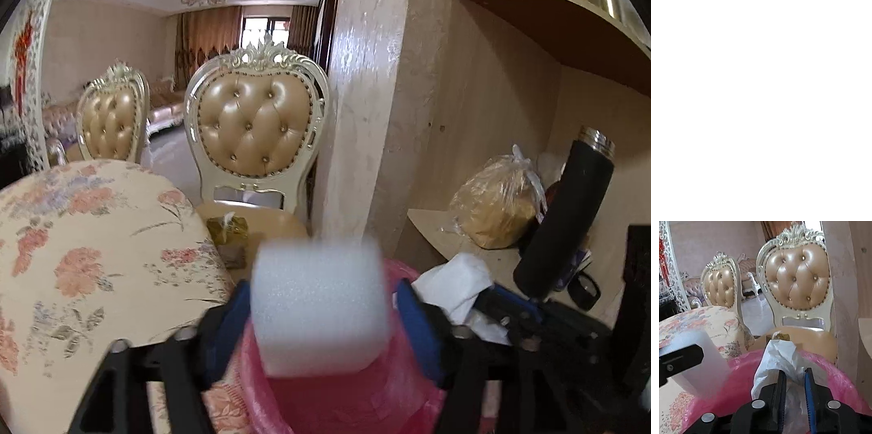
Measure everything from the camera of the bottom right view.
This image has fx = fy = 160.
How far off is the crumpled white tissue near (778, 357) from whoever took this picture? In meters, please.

Around 0.117 m.

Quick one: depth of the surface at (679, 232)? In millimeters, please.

Around 2965 mm.

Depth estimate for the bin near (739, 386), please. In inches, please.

Around 10.4 in.

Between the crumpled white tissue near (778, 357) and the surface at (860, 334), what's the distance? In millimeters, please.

Around 202 mm.

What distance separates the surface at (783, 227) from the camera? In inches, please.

Around 187.1 in.

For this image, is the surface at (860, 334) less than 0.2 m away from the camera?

Nope.

